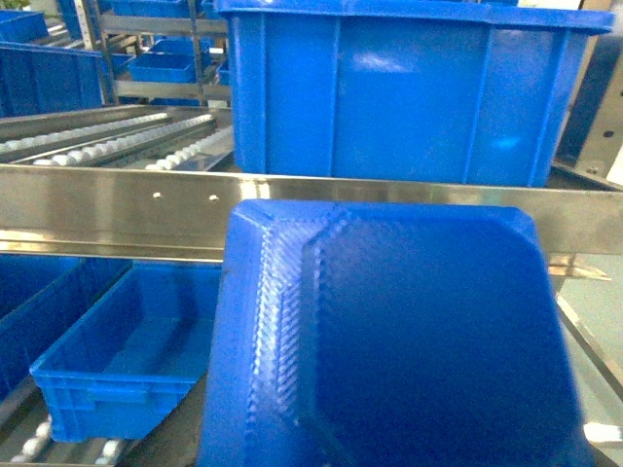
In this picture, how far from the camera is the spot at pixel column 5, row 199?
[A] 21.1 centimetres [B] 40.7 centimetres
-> [B] 40.7 centimetres
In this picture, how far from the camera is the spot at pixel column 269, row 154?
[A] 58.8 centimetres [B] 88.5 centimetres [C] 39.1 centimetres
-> [C] 39.1 centimetres
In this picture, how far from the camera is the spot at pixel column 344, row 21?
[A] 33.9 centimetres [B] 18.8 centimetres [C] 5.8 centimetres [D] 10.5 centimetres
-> [A] 33.9 centimetres
